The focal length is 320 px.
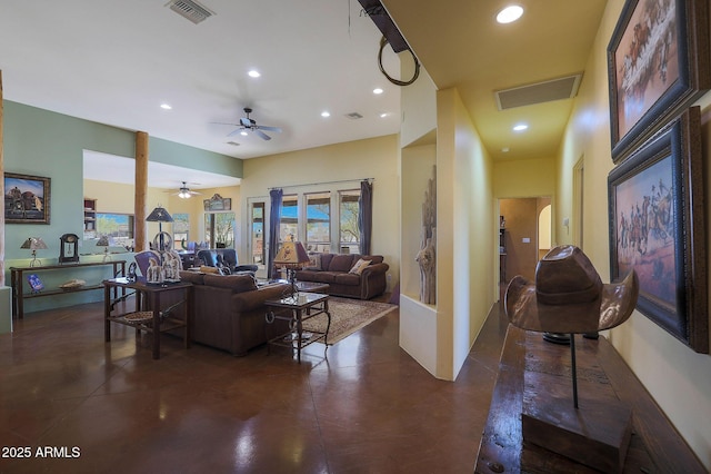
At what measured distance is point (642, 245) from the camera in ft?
3.75

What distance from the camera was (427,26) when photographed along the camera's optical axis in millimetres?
1905

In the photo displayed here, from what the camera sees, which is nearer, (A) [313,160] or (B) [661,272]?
(B) [661,272]

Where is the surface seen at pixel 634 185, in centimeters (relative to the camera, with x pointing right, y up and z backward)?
(106, 20, -121)

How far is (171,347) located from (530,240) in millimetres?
7772

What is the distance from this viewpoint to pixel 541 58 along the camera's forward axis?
2303 mm

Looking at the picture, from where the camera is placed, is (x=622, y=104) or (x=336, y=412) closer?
(x=622, y=104)

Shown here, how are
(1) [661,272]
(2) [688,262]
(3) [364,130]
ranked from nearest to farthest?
(2) [688,262] → (1) [661,272] → (3) [364,130]

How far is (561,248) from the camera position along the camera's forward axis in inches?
38.4

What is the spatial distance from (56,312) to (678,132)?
306 inches

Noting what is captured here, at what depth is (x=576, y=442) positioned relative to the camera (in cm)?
78

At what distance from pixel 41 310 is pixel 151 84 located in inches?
172

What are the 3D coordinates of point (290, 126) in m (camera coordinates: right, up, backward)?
(-1.35, 2.29, -6.63)

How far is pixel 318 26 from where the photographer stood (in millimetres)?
3434

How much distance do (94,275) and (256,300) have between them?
4864 mm

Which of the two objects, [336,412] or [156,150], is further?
[156,150]

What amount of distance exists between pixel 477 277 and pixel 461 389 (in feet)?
5.73

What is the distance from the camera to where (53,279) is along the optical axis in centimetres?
574

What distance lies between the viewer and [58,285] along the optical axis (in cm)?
579

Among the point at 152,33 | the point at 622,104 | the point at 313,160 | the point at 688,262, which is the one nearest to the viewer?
the point at 688,262

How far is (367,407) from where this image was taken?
97.8 inches

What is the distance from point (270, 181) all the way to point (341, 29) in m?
6.12

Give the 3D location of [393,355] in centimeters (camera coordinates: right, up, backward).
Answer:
(43, -132, -357)
